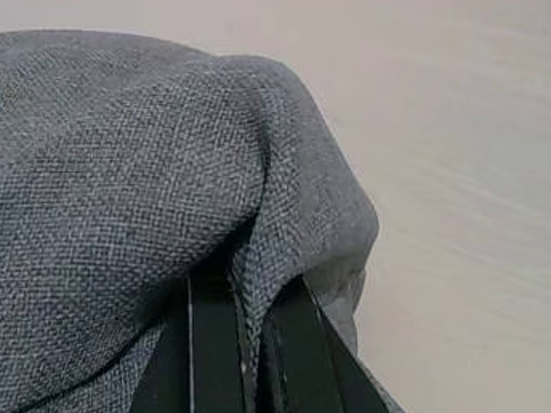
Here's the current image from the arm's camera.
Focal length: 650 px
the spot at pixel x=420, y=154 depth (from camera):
0.488 metres
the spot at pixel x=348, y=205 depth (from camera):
0.117 metres
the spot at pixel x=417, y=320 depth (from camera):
0.354 metres
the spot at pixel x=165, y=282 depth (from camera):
0.093 metres
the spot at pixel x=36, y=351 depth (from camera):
0.087 metres
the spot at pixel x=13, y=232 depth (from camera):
0.090 metres
